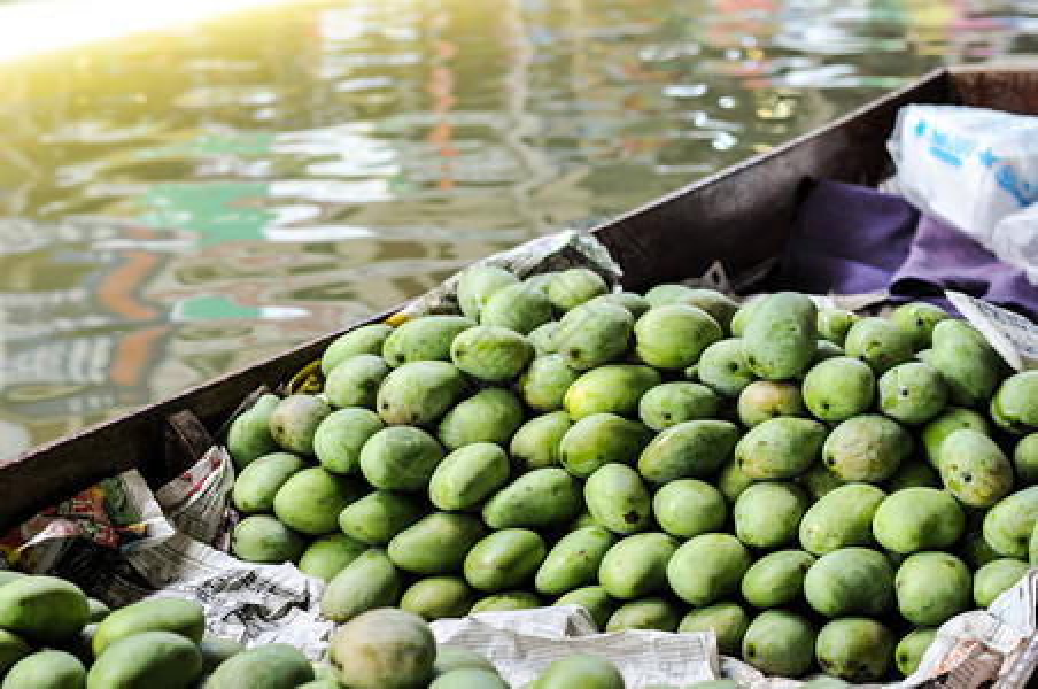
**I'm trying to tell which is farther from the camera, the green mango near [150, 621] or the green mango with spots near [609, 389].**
green mango with spots

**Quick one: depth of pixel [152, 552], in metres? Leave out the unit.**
1.78

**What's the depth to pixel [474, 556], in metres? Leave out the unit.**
1.66

